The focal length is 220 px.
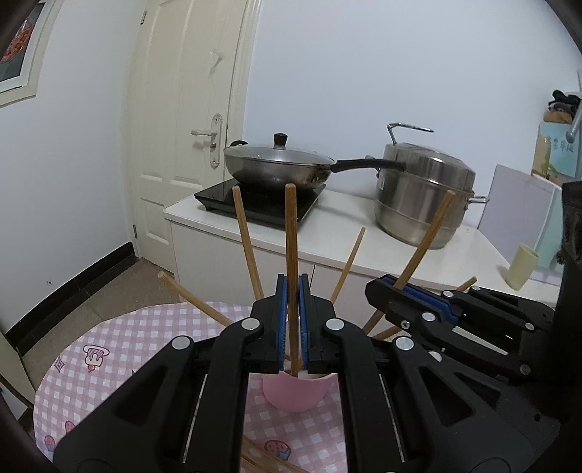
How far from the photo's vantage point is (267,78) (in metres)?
0.760

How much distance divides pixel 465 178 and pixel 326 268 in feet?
1.326

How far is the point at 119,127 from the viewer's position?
3.497ft

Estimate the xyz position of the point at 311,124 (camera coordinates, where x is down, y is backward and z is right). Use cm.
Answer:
(-37.6, -79.0, 6.8)

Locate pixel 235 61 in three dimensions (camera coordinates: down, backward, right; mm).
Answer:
(-695, -753, -245)

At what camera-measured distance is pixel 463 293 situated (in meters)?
0.105

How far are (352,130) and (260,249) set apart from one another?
0.571 m

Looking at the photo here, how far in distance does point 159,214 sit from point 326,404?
1347 millimetres

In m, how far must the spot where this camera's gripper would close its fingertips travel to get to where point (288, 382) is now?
0.110

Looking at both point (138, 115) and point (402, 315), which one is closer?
point (402, 315)

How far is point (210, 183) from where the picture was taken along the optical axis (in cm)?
101.2

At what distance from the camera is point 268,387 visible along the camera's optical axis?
0.194 meters

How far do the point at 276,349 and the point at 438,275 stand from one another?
1.488 ft

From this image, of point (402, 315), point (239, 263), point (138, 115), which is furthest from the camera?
point (138, 115)

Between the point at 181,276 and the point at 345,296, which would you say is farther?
the point at 181,276

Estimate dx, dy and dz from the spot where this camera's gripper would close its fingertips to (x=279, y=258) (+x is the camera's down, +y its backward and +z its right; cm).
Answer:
(3.3, -31.8, -2.6)

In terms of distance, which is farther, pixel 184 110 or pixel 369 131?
pixel 184 110

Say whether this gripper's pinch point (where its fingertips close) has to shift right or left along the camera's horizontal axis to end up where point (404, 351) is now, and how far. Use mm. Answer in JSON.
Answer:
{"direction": "right", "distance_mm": 37}

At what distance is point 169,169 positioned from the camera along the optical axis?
1.062 meters

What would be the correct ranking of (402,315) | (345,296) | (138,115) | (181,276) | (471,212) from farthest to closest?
(138,115)
(471,212)
(181,276)
(345,296)
(402,315)

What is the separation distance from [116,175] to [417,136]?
5.673ft

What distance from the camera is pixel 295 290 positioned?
11.1 centimetres

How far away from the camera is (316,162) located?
0.612 meters

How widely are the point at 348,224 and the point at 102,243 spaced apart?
1587 mm

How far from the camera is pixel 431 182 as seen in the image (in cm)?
43.3

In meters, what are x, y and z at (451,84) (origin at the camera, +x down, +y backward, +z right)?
(-0.527, -0.563, 0.594)

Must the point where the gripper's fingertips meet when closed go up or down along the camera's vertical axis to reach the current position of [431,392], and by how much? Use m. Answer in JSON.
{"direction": "down", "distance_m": 0.019}
